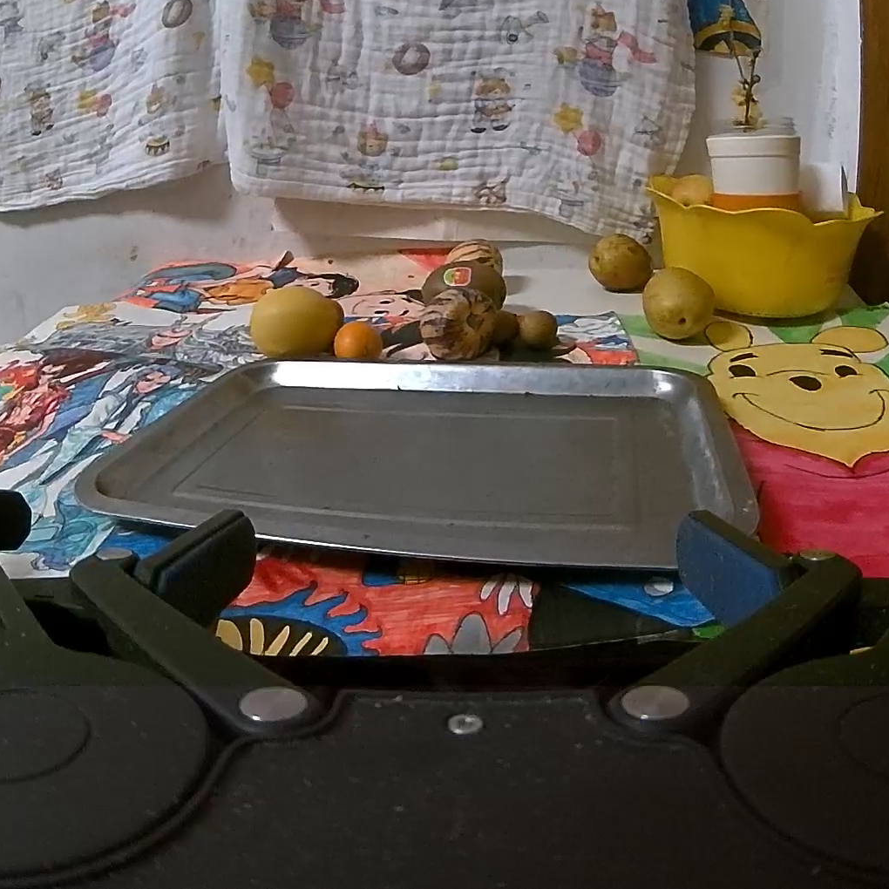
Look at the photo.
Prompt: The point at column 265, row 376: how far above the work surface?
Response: 0.000 m

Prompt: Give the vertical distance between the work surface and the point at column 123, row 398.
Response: 0.000 m

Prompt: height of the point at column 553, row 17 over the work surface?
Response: 0.258 m

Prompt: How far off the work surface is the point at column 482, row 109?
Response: 0.165 m

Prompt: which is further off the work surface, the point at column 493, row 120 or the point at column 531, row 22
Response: The point at column 531, row 22

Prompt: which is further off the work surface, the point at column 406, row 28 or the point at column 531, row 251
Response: The point at column 406, row 28

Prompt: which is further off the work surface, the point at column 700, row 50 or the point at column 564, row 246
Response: The point at column 700, row 50

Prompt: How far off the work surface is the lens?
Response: 0.170 m

